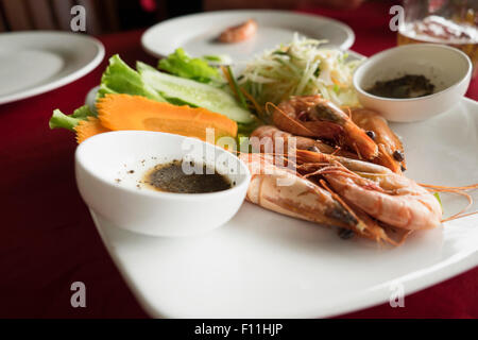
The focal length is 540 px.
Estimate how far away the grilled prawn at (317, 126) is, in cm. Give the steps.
Edges: (269, 104), (377, 144)
Physical span ≈ 8.0 cm
Span in the image = √((377 − 269)² + (144 − 104)²) = 115 px
Distance = focal length × physical span ÷ span in the image = 540 × 8.0 ÷ 115 = 37.6 cm
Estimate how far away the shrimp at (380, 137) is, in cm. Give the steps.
Edges: (362, 108), (402, 172)
Physical span ≈ 4.9 cm
Span in the image = √((402 − 362)² + (172 − 108)²) = 75 px
Distance = focal length × physical span ÷ span in the image = 540 × 4.9 ÷ 75 = 35.3 cm
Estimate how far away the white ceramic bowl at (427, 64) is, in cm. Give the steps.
Edges: (358, 96), (472, 67)
Physical span ≈ 8.5 cm
Span in the image = √((472 − 358)² + (96 − 67)²) = 118 px
Distance = focal length × physical span ÷ span in the image = 540 × 8.5 ÷ 118 = 38.9 cm
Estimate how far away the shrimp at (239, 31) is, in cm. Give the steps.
Edges: (217, 41), (257, 26)
Physical span ≈ 4.5 cm
Span in the image = √((257 − 217)² + (41 − 26)²) = 43 px
Distance = focal length × physical span ÷ span in the image = 540 × 4.5 ÷ 43 = 56.5 cm
